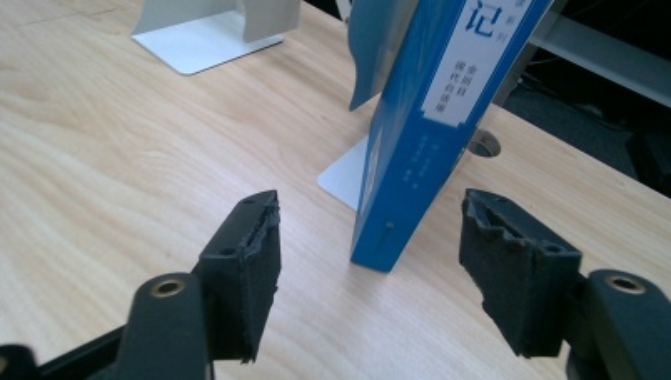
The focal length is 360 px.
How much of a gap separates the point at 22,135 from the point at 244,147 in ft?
0.50

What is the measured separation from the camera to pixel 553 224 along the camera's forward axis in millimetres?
301

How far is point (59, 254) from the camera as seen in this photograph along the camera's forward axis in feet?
0.69

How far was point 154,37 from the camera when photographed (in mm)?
371

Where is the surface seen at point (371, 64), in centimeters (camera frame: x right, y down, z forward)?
(2.9, -10.1, 29.0)

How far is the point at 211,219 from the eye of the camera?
0.24m

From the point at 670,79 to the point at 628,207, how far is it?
66.43 inches

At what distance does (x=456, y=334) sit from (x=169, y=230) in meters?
0.19

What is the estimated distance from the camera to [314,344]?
202 millimetres

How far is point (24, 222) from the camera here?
0.22m

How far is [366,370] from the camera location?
19.8 cm

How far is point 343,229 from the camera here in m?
0.26

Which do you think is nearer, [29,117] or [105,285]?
[105,285]

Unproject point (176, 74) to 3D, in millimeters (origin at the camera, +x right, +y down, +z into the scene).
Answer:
(-149, -109, 340)

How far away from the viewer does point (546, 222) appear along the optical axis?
0.30 meters

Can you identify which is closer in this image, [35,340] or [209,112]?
[35,340]

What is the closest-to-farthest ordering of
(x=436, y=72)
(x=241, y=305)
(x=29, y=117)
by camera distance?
(x=241, y=305) < (x=436, y=72) < (x=29, y=117)

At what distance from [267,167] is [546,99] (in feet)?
6.75

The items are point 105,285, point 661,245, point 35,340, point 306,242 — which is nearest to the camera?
point 35,340

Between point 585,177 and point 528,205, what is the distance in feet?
0.31

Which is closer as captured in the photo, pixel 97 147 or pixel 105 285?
pixel 105 285

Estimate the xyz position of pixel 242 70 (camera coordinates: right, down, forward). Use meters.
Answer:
(-0.093, -0.119, 0.363)

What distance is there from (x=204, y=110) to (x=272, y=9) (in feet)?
0.43
